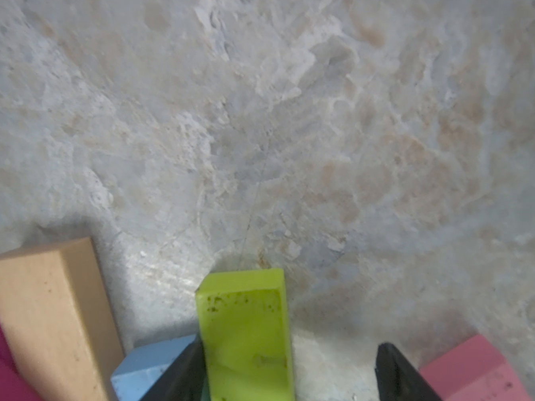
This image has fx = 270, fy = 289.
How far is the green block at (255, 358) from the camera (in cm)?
9.2
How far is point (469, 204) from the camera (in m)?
0.102
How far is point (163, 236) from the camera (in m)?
0.105
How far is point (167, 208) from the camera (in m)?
0.103
